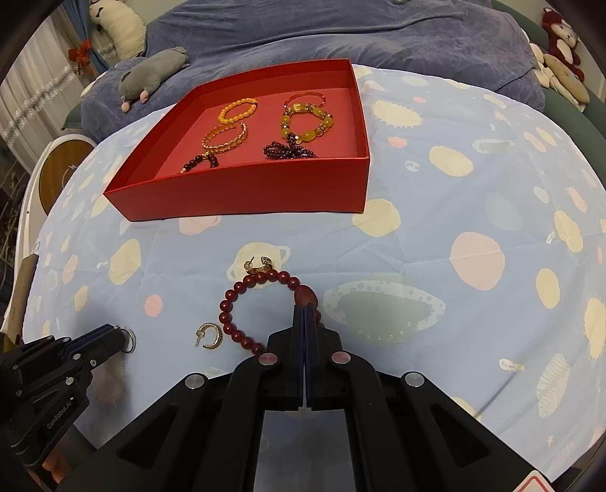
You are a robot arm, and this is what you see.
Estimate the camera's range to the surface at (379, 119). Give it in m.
0.216
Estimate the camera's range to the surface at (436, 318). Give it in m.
0.119
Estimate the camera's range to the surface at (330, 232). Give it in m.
0.158
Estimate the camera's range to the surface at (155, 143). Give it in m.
0.223
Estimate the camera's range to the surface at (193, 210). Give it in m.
0.178
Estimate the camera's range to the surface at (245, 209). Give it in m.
0.172
